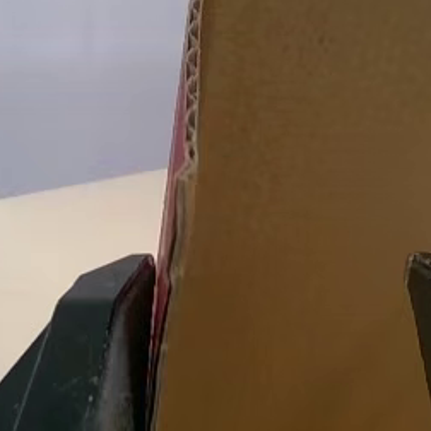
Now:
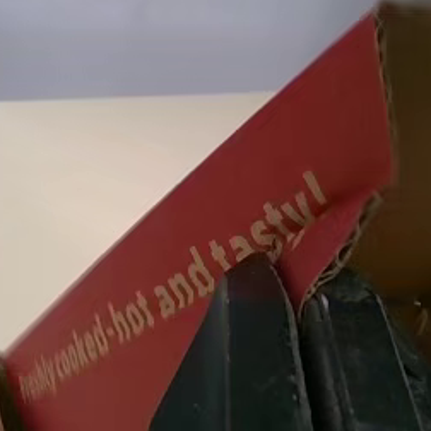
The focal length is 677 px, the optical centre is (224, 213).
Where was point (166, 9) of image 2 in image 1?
[152, 67]
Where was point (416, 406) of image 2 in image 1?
on the gripper
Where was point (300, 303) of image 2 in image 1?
on the gripper
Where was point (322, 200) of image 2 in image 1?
moved
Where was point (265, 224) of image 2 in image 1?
moved
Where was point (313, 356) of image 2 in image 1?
on the gripper
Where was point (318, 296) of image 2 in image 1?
on the gripper
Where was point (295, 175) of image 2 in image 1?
moved
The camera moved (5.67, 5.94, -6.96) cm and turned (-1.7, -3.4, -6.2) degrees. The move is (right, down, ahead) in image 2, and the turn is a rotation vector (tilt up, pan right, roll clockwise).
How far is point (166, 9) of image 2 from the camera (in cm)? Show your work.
Same point in image 1: (152, 67)
Lens distortion: small
Without the rotation = (152, 67) rotated by (1.7, 3.4, 6.2) degrees = (209, 42)
Shift in x = 209 - 166 = 43 px
Pixels from centre = 209 - 224 = -15 px
Depth = (focal length · move right - pixels from centre · move ahead) / shift = (677 · 5.67 - (-15) · (-6.96)) / 43 = (3838.59 - 104.4) / 43 = 3734.19 / 43 = 86.8 cm
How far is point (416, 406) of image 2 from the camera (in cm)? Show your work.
Same point in image 1: it moves with the camera, so can't triangulate
Estimated depth ≈ 6.5 cm
